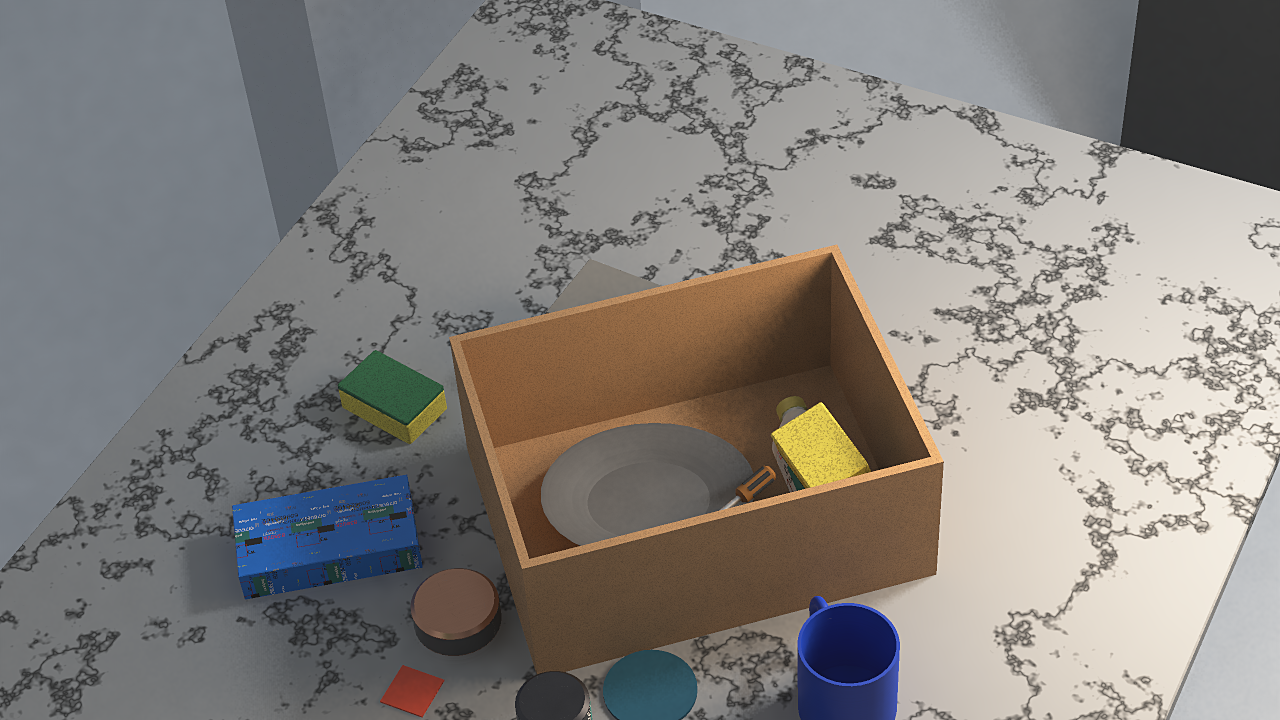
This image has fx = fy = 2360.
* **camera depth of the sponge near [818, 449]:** 2.26 m.
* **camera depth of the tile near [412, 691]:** 2.23 m.
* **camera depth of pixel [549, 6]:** 2.92 m.
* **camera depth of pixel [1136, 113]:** 3.63 m.
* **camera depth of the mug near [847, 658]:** 2.21 m.
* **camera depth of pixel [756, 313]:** 2.39 m.
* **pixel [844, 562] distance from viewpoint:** 2.24 m.
